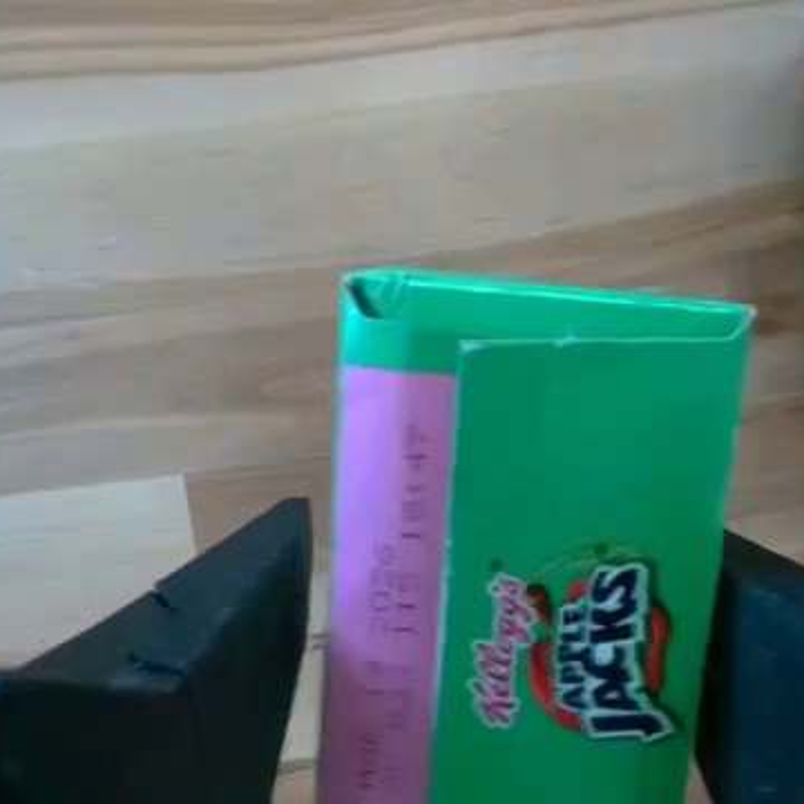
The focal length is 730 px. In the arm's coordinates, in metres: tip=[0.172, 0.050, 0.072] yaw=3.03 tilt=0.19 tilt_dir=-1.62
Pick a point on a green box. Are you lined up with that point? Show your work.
Green box: pixel (584, 557)
Where the gripper would land: (485, 526)
Offset right in the image ≈ 0.006 m
Offset up in the image ≈ 0.011 m, ignoring height (the point only appears below the landing spot because of the viewpoint)
Image right, in the arm's axes = (cos(yaw), sin(yaw)) = (cos(3.03), sin(3.03)) = (-0.994, 0.111)
Image up, in the arm's axes = (-sin(yaw), cos(yaw)) = (-0.111, -0.994)
Move = offset right × image right + offset up × image up = 0.006 × (-0.994, 0.111) + 0.011 × (-0.111, -0.994) = (-0.007, -0.010) m
Goal = tip + move = (0.172, 0.050) + (-0.007, -0.010) = (0.165, 0.040) m
Distance to move = √((-0.007)² + (-0.010)²) = 0.012 m
Lined up (within 0.02 m)? 0.012 < 0.02, so yes
